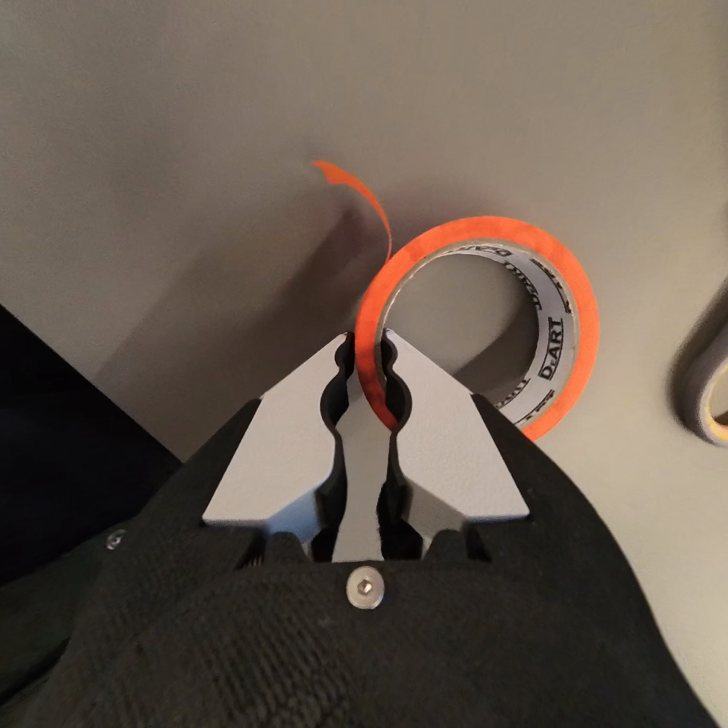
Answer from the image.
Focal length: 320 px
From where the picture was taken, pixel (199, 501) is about 0.068 m away.
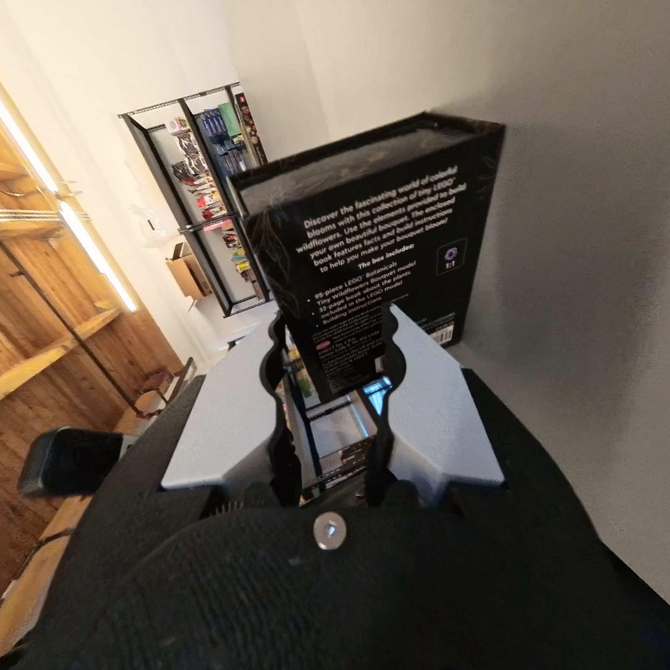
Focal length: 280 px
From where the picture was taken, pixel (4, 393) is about 2.184 m away.
